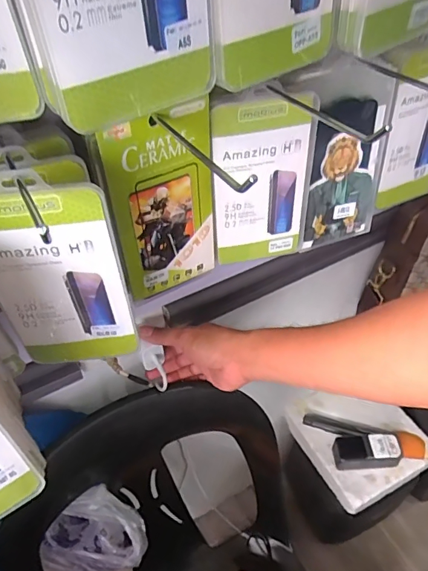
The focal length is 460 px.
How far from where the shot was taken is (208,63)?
25.8cm

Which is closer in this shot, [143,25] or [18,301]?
[143,25]

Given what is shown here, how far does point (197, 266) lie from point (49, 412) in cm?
32.7

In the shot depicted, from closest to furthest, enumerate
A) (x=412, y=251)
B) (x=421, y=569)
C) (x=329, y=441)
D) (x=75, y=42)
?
(x=75, y=42), (x=412, y=251), (x=329, y=441), (x=421, y=569)

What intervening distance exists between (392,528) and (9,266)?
1.215 meters

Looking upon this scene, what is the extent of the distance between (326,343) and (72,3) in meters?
0.346

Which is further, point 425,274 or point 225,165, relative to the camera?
point 425,274

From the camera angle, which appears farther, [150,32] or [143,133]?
[143,133]

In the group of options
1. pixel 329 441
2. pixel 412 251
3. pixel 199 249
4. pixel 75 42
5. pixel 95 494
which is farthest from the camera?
pixel 329 441

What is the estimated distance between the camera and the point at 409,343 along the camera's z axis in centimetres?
37.6

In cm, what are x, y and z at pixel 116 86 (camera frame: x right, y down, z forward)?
(-5.0, -10.2, 23.5)

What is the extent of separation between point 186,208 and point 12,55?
181mm

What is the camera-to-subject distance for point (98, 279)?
1.054ft

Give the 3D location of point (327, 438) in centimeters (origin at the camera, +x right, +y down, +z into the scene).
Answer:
(24.9, 33.6, 100.3)

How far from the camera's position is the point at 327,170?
0.435 metres

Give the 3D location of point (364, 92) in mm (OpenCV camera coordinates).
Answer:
(134, -173, 409)

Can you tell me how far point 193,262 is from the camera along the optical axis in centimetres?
44.0

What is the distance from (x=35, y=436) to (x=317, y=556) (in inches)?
33.89

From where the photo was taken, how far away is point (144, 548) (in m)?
0.583

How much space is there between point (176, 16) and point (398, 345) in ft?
0.970

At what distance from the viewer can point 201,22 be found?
0.241 metres

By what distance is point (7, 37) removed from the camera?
235mm

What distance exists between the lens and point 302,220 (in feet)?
1.488
